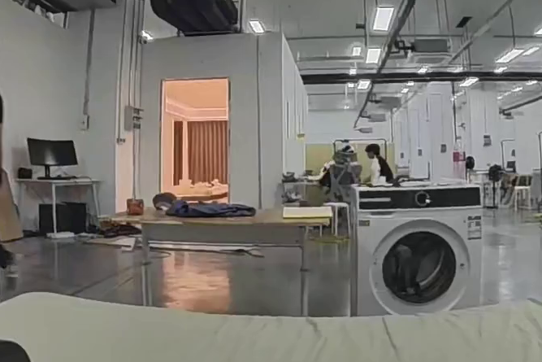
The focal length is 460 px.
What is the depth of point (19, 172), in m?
5.312
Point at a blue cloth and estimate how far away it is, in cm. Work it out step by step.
Position in the image: (184, 207)
Edge pixels: (168, 207), (255, 212)
Apparent size = √((255 − 168)² + (212 − 207)²) = 87 px
Real size ≈ 39.1 cm
Depth = focal length × real size / apparent size = 460 × 39.1 / 87 = 206.7 cm
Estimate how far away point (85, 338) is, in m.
0.844
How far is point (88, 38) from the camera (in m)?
6.691
